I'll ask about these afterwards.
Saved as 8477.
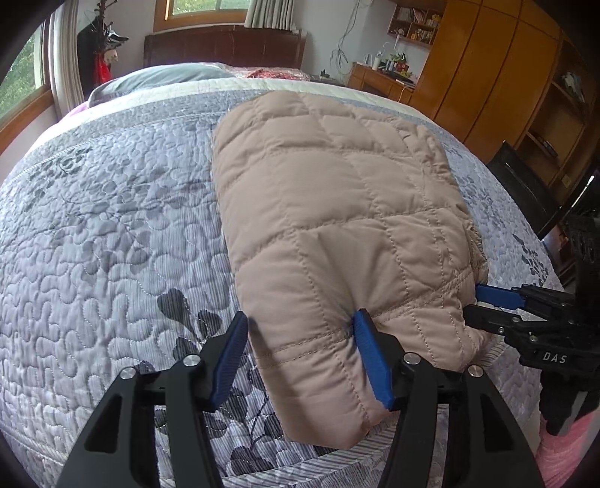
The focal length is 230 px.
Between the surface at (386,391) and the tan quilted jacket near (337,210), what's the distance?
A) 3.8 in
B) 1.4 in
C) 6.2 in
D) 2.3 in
A) 3.8 in
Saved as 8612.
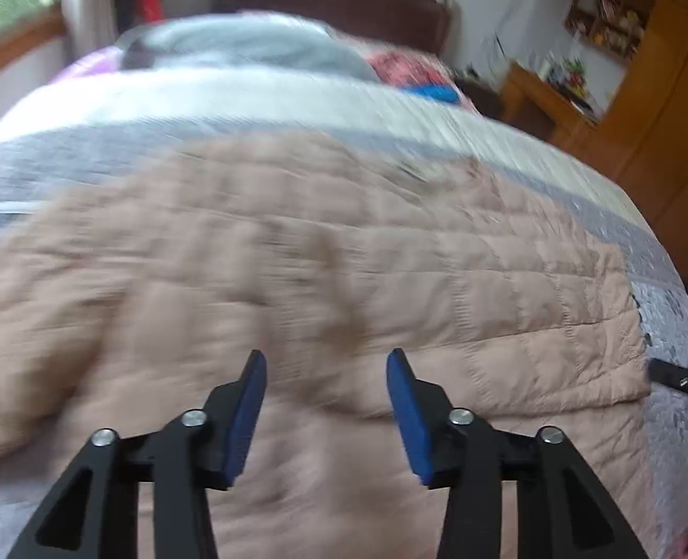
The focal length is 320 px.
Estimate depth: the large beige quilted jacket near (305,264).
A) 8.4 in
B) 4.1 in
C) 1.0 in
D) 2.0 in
A) 8.4 in
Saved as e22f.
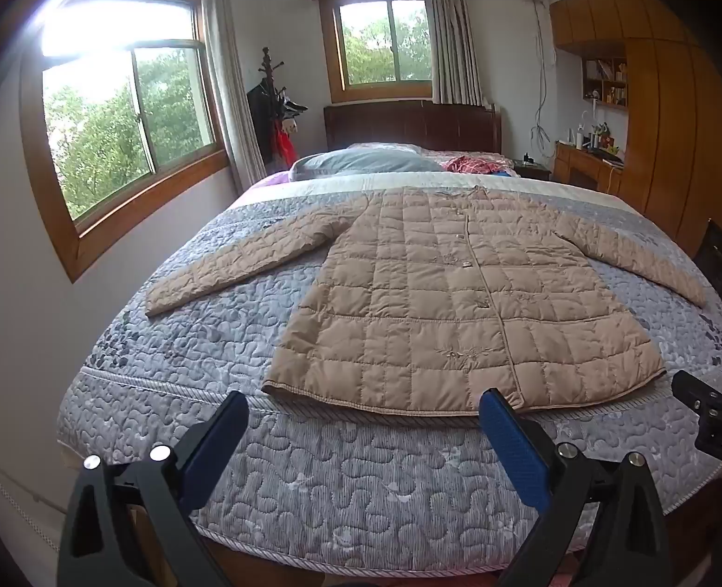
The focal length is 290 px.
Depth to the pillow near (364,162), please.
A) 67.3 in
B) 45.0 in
B) 45.0 in
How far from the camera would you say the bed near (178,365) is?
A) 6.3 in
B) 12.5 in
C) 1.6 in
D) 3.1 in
B) 12.5 in
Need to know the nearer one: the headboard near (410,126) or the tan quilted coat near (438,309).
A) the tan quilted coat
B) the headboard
A) the tan quilted coat
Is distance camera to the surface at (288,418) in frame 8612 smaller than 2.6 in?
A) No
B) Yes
A) No
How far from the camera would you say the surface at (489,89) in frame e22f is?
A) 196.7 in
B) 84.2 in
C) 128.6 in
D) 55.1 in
B) 84.2 in
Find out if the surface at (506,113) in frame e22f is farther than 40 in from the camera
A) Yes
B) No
A) Yes
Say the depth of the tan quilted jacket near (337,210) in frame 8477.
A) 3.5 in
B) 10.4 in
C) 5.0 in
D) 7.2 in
C) 5.0 in
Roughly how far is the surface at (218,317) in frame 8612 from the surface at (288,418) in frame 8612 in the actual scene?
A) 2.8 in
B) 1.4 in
A) 2.8 in
